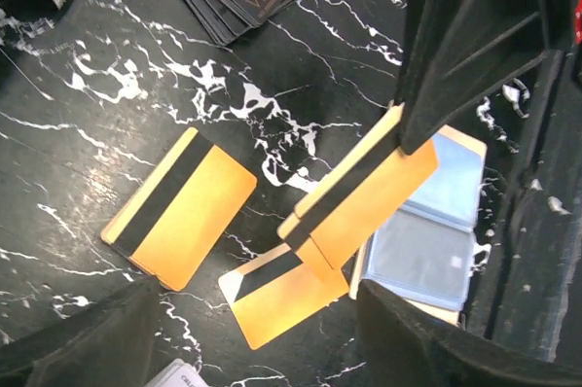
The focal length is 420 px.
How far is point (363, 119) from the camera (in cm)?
32.6
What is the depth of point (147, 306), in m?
0.14
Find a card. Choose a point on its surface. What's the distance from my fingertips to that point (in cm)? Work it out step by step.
Where the fingertips would meet: at (255, 287), depth ≈ 14.9 cm
Card: at (164, 230), depth ≈ 24.7 cm
Forward = object depth - fingertip depth = 24.7 - 14.9 = 9.8 cm
Right of the fingertips ≈ -5.4 cm
Down from the fingertips ≈ -2.1 cm
Straight-line distance = √(forward² + right² + down²) = √(9.8² + (-5.4)² + (-2.1)²) = 11.4 cm
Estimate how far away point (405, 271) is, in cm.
31.6
